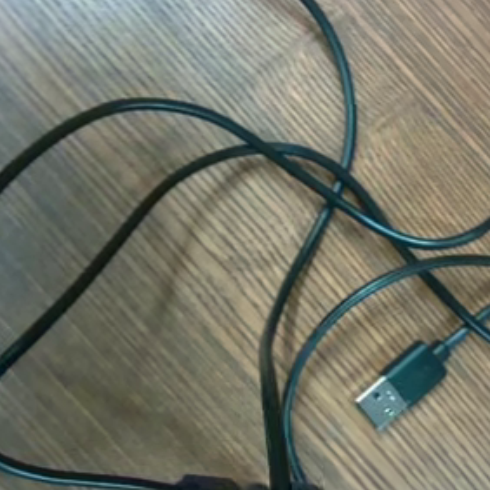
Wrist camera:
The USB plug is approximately 14mm in width.
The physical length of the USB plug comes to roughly 37mm.
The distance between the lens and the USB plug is 182mm.
